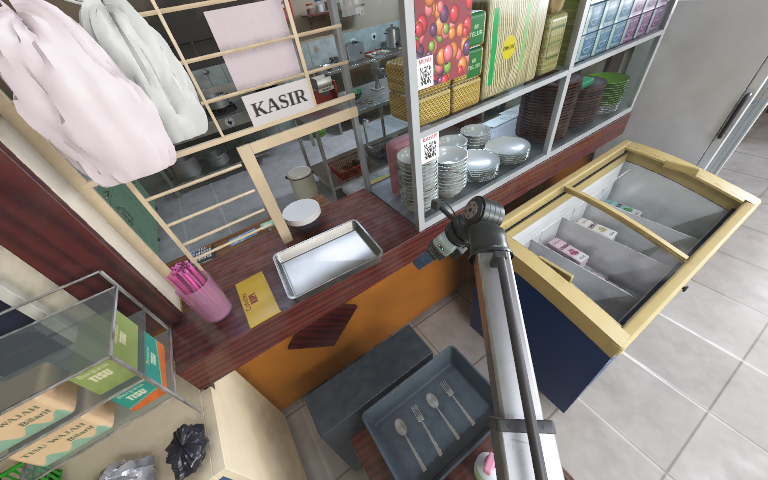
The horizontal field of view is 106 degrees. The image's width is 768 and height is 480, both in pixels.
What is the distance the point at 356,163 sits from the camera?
3.095m

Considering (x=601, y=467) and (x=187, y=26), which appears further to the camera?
(x=187, y=26)

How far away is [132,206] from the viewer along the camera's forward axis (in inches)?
105.87

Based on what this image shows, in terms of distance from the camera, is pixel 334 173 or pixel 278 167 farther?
pixel 278 167

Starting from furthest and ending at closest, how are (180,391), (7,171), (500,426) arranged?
1. (180,391)
2. (7,171)
3. (500,426)

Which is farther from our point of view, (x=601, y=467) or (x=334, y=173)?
(x=334, y=173)

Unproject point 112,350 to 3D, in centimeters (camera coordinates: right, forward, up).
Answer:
(-59.6, 63.6, -24.3)

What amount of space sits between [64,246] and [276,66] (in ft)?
2.350

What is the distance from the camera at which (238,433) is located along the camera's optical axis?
0.927 metres

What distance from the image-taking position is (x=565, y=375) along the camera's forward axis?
124.5 cm

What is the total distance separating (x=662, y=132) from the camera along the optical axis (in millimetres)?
1688

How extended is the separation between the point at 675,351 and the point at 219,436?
7.135 feet

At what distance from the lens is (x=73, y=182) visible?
0.736m

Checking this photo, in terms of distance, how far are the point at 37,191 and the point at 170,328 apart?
50.9 cm

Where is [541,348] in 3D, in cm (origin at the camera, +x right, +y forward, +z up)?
(70.6, 129.7, -48.6)

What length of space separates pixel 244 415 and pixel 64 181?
89.8cm

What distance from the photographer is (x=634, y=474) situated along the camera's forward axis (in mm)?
1235

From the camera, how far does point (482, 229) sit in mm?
567

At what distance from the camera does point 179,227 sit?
3126mm

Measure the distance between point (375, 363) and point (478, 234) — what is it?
794 mm

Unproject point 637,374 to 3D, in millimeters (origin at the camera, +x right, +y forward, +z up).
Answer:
(1323, 1511, -702)

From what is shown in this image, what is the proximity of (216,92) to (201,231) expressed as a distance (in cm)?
199.8

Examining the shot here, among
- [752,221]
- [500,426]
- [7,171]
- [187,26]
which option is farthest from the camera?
[187,26]
